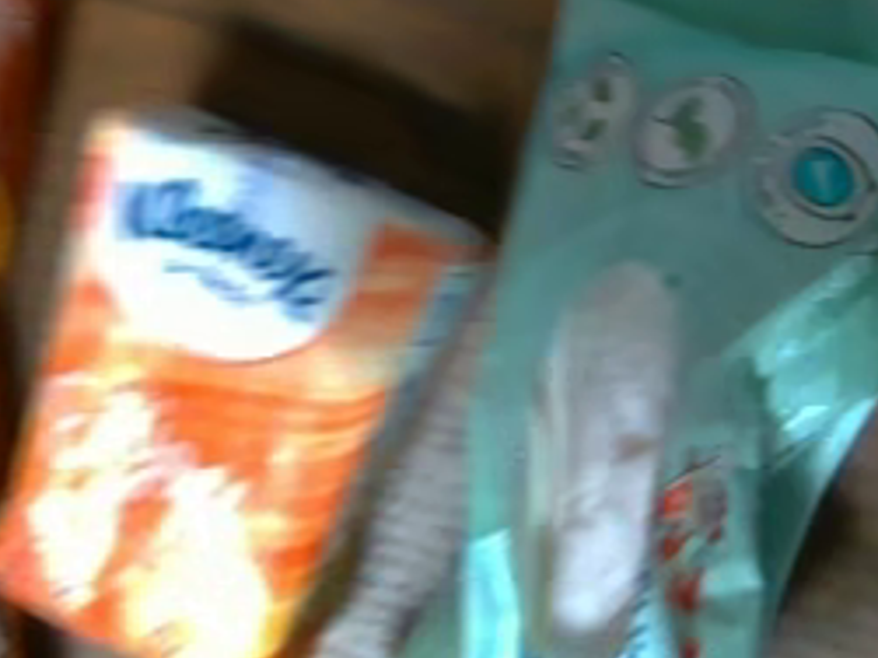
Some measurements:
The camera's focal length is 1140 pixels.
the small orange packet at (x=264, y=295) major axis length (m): 0.07
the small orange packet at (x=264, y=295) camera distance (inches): 6
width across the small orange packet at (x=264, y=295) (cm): 5
